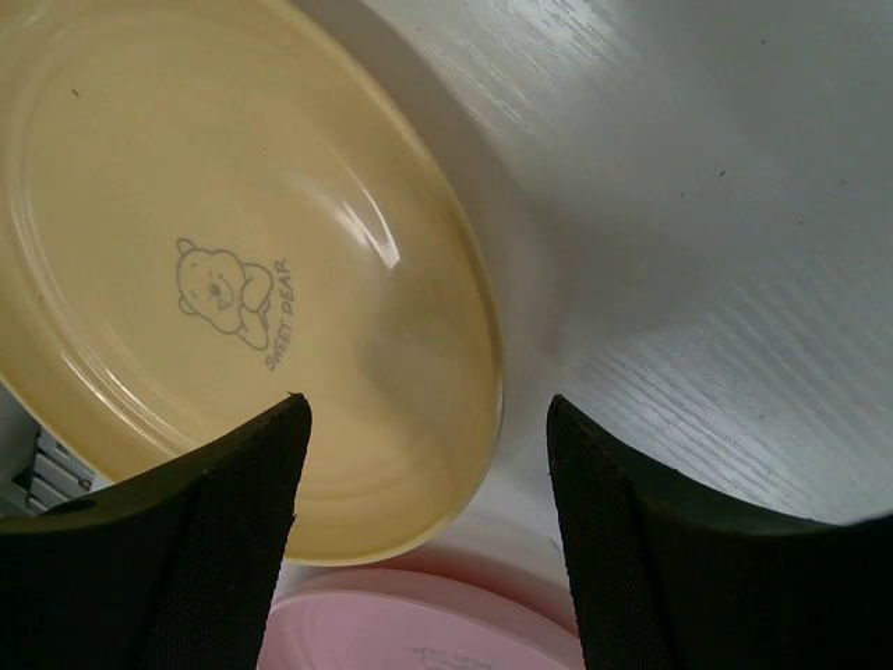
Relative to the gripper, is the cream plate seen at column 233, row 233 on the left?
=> yes
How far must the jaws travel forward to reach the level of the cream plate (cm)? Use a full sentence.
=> The cream plate lies ahead of the gripper tips, along the gripper axis, by 4.9 centimetres.
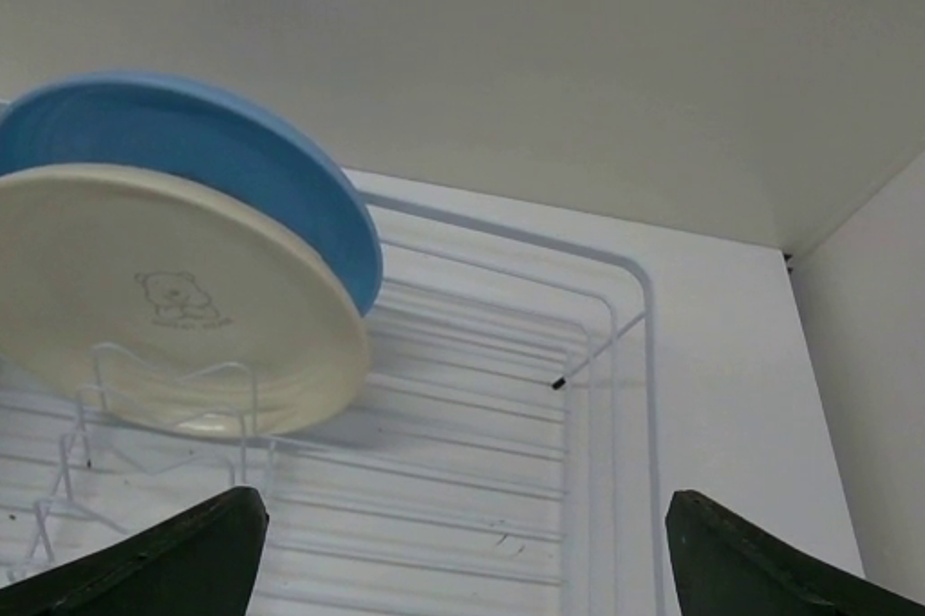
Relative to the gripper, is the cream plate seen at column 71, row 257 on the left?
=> yes
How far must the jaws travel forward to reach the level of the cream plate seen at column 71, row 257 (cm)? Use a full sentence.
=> The cream plate seen at column 71, row 257 lies ahead of the gripper tips, along the gripper axis, by 17.5 centimetres.
